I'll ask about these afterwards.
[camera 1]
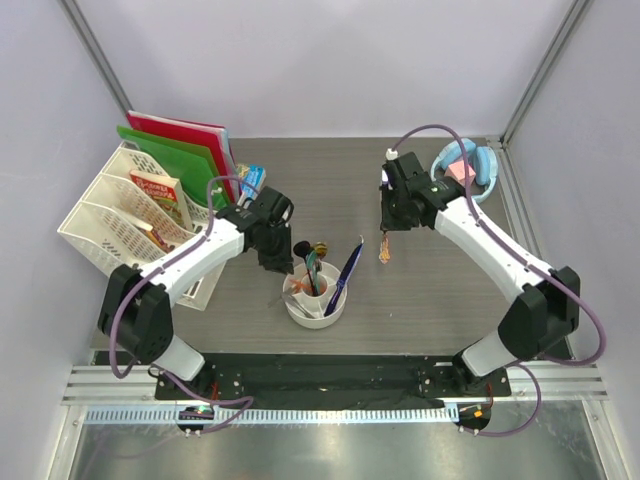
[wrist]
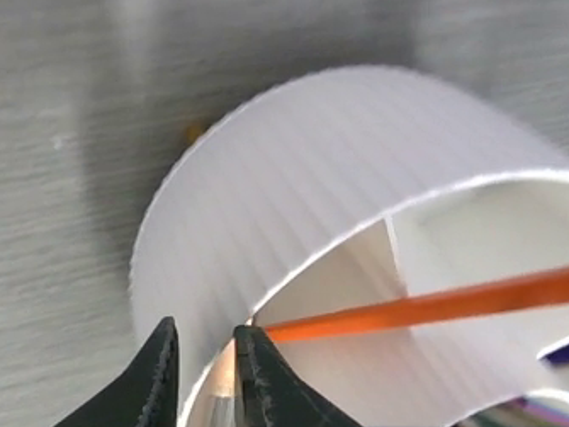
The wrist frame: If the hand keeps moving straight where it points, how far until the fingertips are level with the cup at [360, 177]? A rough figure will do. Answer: approx. 3 cm
